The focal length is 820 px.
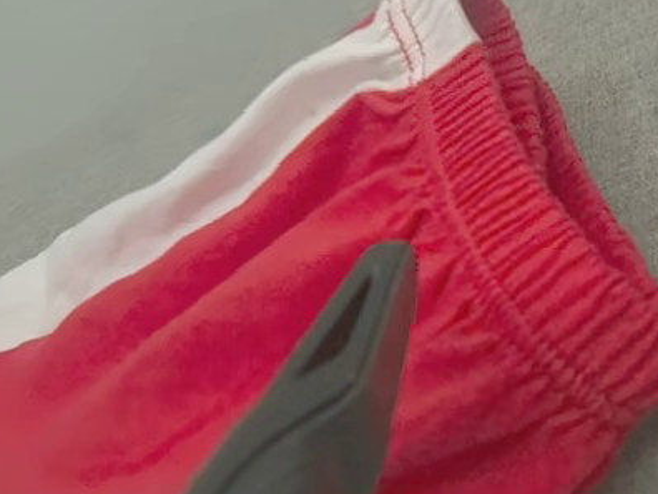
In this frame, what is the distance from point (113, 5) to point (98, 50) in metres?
0.053

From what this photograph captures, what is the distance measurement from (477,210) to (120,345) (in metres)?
0.097

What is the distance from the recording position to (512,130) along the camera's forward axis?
0.138 metres

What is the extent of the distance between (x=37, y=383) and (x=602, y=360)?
0.474 feet

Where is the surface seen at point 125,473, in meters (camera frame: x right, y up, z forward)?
(-0.037, -0.043, 0.177)

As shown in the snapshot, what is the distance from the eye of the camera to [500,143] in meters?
0.136

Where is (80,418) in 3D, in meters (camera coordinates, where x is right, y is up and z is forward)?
(-0.049, -0.035, 0.192)

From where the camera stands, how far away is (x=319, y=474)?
0.279 feet

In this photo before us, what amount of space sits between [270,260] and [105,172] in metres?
0.221

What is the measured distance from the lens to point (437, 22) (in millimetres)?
156

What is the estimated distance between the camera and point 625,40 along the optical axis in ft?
0.680

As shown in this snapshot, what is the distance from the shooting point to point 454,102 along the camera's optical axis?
0.146 meters

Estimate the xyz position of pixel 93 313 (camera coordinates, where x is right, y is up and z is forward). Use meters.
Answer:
(-0.050, -0.014, 0.207)

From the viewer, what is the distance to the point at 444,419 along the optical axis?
0.414 ft

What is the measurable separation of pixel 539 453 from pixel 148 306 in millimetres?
99

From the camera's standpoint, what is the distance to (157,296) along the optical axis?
19.2cm

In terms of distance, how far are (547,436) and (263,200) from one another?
78mm

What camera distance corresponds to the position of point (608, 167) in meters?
0.180
